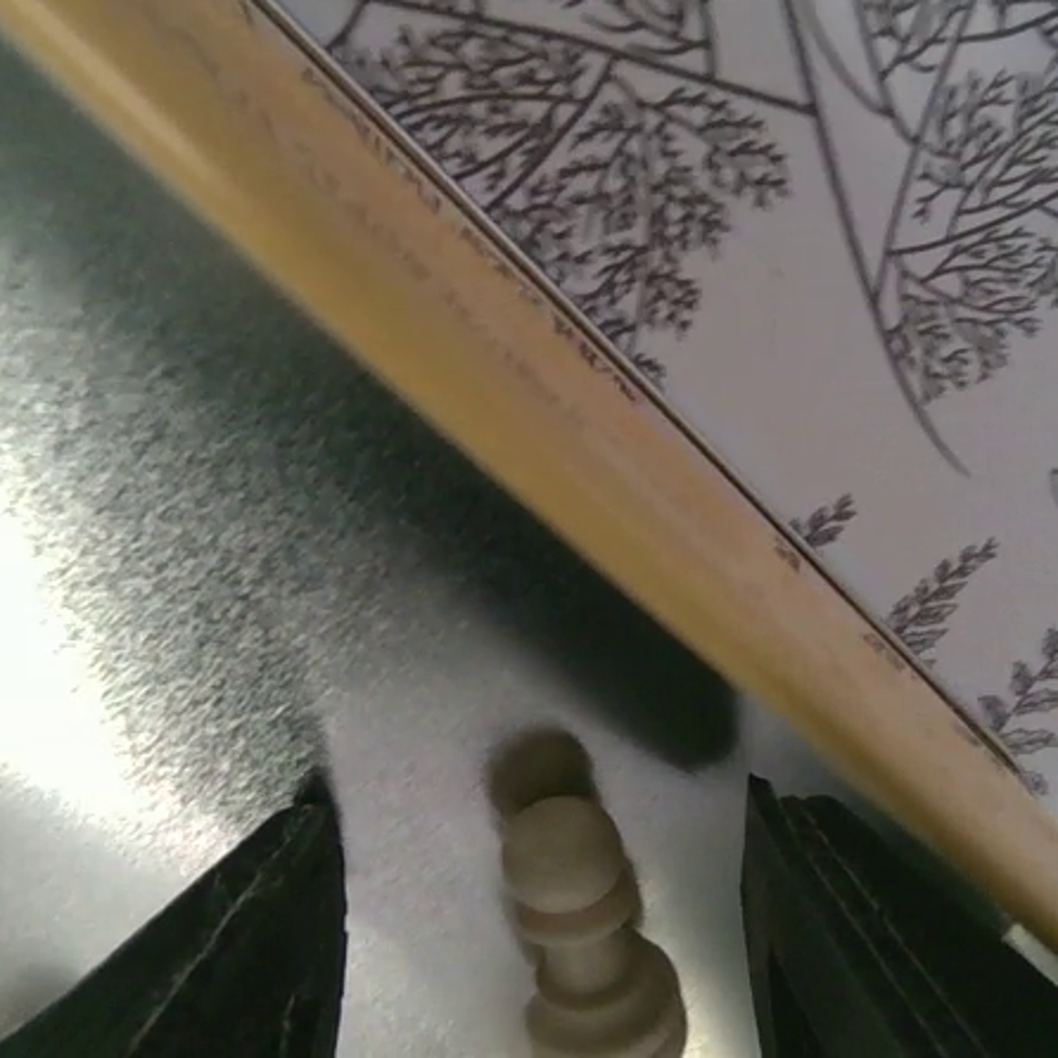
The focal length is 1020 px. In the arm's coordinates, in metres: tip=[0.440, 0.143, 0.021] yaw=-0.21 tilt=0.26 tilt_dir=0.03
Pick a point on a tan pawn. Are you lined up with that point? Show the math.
Tan pawn: at (606, 1011)
Where the gripper would land: (549, 814)
Gap right in the picture ≈ 0.005 m
Gap up in the picture ≈ -0.022 m
Picture right, in the arm's axes = (cos(yaw), sin(yaw)) = (cos(-0.21), sin(-0.21)) = (0.978, -0.208)
Picture up, in the arm's axes = (-sin(yaw), cos(yaw)) = (0.208, 0.978)
Move = gap right · picture right + gap up · picture up = 0.005 · (0.978, -0.208) + (-0.022) · (0.208, 0.978) = (0.000, -0.023) m
Target = tip + move = (0.440, 0.143) + (0.000, -0.023) = (0.440, 0.120) m
Distance to move = √(0.000² + (-0.023)²) = 0.023 m
Lined up (within 0.02 m)? 0.023 ≥ 0.02, so no
